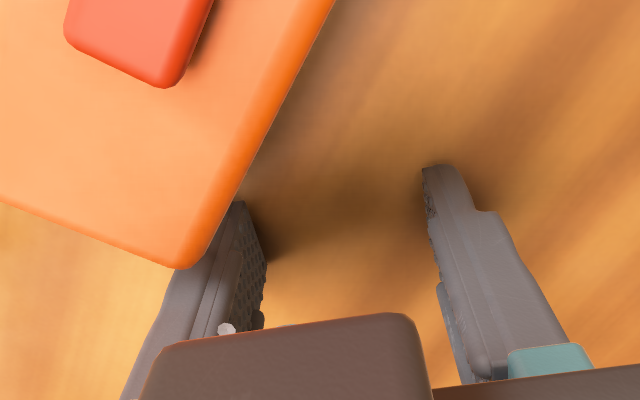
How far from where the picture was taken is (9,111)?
0.088m

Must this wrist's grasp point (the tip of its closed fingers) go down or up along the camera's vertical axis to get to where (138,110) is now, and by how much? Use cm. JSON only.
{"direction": "up", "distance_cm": 2.3}

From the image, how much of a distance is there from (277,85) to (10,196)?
59 millimetres

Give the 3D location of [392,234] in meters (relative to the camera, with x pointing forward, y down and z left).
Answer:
(0.162, 0.011, -0.024)

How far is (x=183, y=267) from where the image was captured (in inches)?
4.24

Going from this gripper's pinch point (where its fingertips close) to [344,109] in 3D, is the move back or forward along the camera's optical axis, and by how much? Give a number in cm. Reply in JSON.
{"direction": "back", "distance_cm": 1.9}

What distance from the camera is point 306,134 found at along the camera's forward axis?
14.4cm

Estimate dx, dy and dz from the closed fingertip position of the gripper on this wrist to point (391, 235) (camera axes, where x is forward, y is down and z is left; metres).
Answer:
(0.004, 0.005, -0.018)

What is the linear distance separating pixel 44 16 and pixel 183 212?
42mm

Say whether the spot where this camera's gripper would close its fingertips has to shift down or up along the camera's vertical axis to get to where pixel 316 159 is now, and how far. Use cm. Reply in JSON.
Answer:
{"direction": "up", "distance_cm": 1.9}

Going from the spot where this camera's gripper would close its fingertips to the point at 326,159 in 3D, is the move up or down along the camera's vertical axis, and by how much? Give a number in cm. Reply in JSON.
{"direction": "up", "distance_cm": 1.9}

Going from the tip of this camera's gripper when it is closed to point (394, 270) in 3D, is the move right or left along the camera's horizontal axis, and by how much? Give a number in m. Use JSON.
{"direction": "right", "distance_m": 0.020}

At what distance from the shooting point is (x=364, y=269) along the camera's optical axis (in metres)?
0.170

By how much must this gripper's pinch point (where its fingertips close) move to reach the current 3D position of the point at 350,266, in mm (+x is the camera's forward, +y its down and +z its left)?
(11, 17, -4)

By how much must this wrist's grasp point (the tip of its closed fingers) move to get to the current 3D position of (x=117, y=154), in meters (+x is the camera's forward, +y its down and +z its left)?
(-0.066, -0.015, 0.045)

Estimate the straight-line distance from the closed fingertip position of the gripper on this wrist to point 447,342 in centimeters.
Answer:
7.1

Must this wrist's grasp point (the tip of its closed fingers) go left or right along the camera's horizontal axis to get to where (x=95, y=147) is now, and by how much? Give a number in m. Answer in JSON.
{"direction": "left", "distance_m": 0.048}

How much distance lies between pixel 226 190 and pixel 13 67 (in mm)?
42

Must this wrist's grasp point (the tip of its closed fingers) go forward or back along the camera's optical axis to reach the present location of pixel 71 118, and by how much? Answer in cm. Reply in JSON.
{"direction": "back", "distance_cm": 7.0}

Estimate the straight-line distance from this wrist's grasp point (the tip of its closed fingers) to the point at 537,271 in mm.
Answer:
73
